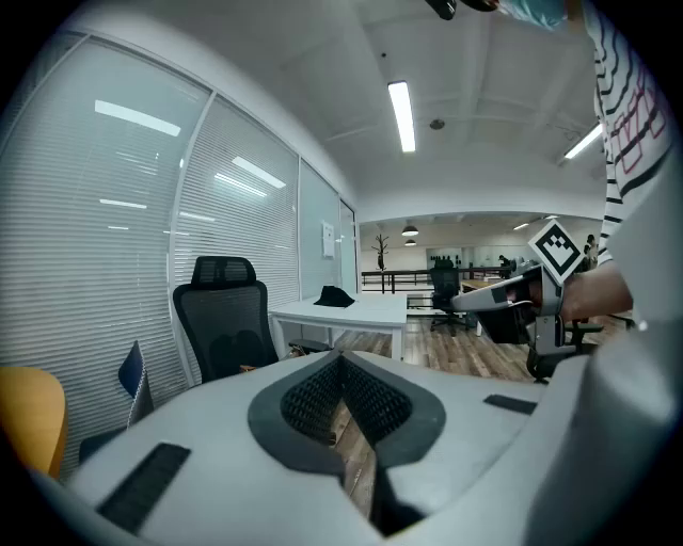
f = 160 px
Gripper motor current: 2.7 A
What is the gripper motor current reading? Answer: 2.7 A
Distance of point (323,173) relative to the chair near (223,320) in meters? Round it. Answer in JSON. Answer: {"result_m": 2.3}
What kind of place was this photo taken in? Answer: It was taken indoors in what looks like an office with a wood-look floor.
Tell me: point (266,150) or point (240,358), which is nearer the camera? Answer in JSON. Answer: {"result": "point (240,358)"}
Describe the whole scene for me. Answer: A wide-angle view shows a bright room with glass partitions and blinds on the left, and a white table with a dark hat on it. A black mesh chair stands near the table, and a person in a striped top is on the right beside a device with a black-and-white square marker. Further back there are railings, more seating and hanging lamps.
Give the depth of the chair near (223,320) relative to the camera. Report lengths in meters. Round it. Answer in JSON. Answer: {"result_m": 0.7}
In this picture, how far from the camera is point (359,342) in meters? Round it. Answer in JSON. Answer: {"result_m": 2.3}
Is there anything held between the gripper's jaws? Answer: No, the gripper's jaws are empty.
